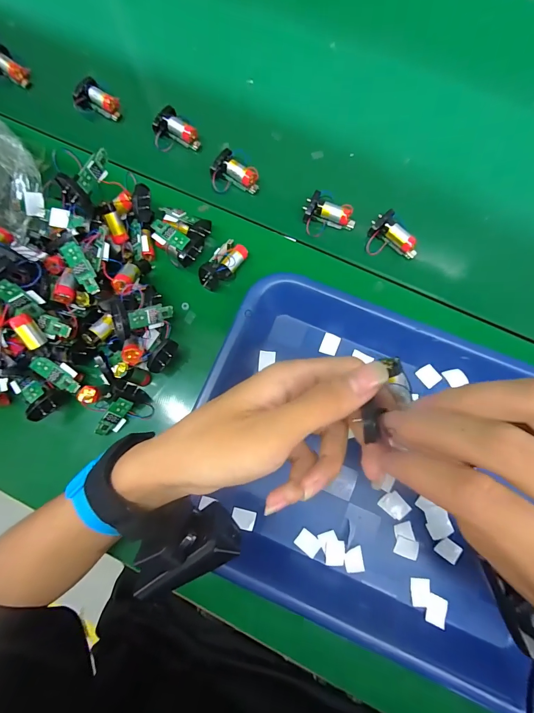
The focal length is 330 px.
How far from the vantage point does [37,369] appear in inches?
11.45

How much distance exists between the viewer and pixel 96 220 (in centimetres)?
30.5

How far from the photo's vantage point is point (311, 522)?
292 millimetres

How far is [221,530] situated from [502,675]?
24.3 centimetres

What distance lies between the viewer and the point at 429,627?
28.0 cm

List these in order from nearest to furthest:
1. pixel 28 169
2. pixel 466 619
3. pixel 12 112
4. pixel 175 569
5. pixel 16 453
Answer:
pixel 175 569 < pixel 466 619 < pixel 28 169 < pixel 16 453 < pixel 12 112

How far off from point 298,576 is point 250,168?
0.397 meters

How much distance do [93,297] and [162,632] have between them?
315 millimetres

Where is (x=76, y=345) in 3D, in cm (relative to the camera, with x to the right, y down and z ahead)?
(-17.7, -1.0, 31.1)

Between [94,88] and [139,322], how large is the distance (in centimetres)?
29.9

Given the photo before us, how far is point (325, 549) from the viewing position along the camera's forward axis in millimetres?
284

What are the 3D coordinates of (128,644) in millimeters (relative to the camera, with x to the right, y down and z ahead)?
(-126, 262, 305)

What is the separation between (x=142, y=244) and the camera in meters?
0.332

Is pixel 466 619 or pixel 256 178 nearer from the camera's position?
pixel 466 619

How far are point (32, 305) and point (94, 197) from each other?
4.57 inches

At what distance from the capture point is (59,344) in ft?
1.020

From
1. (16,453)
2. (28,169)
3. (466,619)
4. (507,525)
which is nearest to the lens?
(507,525)

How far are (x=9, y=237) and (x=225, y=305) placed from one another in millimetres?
213

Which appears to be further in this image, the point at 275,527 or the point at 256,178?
the point at 256,178

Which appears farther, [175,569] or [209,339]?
[209,339]

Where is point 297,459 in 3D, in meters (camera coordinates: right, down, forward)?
(0.019, 0.063, 0.206)

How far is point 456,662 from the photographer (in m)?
0.265

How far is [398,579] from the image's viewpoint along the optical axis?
11.00 inches
